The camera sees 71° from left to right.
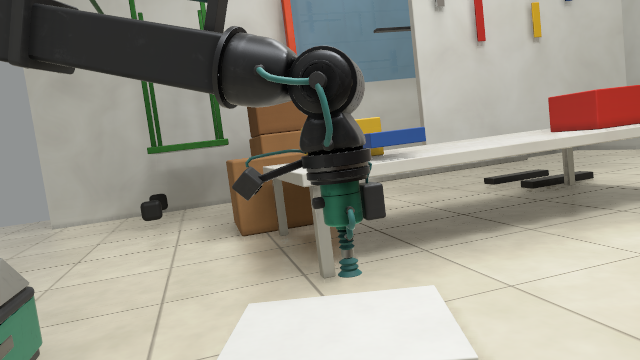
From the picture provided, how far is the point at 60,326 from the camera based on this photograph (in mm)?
1188

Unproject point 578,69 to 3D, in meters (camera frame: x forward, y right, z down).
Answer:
(2.735, 1.585, -0.677)

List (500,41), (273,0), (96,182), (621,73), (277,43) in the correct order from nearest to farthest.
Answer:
(277,43), (500,41), (621,73), (96,182), (273,0)

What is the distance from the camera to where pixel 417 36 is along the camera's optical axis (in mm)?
2443

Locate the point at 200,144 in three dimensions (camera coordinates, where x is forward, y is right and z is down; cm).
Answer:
(273.1, -73.1, -21.7)

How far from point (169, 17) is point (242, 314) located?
2.99m

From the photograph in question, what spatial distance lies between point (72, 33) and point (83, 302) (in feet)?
3.79

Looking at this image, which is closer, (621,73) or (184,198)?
(621,73)

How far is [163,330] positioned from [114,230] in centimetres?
199.0

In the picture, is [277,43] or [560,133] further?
[560,133]

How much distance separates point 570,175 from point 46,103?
3.45 m

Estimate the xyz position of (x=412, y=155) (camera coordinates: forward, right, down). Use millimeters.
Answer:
(1476, 306, -81)

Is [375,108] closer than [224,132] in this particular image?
No

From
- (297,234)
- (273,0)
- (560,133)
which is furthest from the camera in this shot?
(273,0)

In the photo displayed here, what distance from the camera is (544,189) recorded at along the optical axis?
2.40 m

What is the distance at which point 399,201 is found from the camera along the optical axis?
2594mm

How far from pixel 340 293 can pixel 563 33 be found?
7.832 ft

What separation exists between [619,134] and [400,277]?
972mm

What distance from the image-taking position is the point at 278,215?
2002 millimetres

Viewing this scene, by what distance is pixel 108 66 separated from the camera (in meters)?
0.46

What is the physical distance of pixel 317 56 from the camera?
40.9cm

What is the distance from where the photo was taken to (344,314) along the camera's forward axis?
0.94 m

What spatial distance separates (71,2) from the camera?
3210 mm
